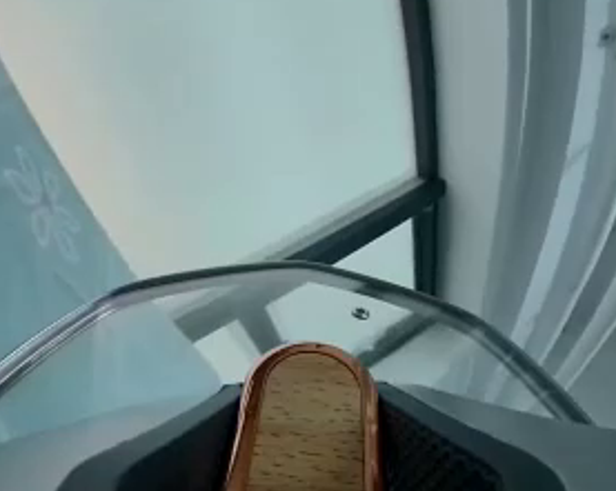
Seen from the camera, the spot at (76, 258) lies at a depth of 383 mm.
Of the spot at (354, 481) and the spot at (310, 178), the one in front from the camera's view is the spot at (354, 481).
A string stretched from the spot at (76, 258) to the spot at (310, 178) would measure 788 mm.
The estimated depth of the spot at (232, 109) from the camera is 840 mm.
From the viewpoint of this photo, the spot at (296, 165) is 1022 mm away.
